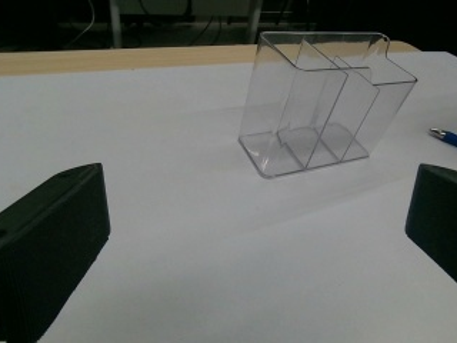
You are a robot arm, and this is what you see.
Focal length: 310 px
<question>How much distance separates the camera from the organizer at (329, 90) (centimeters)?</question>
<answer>21.8</answer>
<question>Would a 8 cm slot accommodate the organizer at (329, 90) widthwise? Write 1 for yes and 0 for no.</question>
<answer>0</answer>
